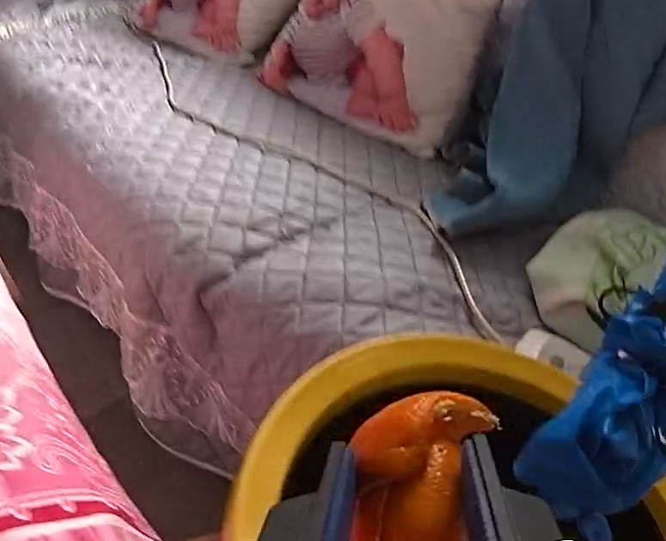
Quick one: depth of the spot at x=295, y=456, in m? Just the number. 0.220
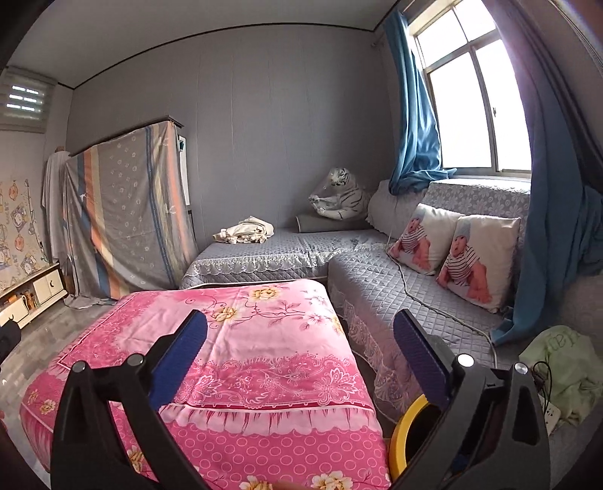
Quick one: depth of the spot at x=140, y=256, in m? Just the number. 1.789
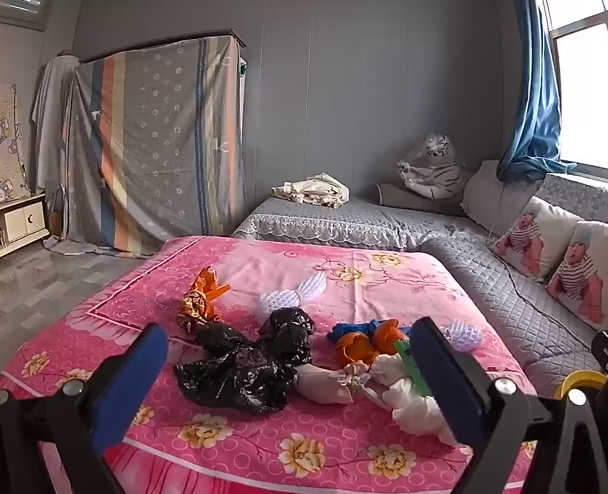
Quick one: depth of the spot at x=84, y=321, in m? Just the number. 0.367
